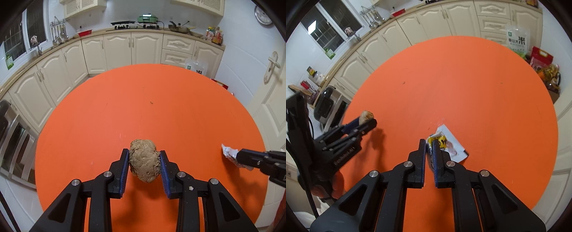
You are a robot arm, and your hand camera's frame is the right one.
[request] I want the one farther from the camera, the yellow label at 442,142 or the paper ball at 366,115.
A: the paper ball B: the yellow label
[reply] A: the paper ball
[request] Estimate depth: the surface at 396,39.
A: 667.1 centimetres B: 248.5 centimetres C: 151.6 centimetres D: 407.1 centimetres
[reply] C: 151.6 centimetres
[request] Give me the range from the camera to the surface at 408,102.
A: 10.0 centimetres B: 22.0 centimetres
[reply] B: 22.0 centimetres
